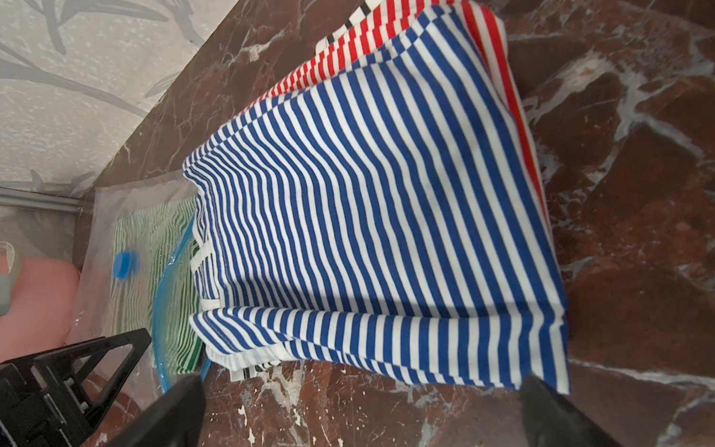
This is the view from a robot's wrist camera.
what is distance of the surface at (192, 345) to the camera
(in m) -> 0.367 m
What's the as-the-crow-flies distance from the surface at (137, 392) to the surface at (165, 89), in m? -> 0.458 m
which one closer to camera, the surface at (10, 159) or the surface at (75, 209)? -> the surface at (10, 159)
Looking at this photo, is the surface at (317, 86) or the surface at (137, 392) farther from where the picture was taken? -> the surface at (137, 392)
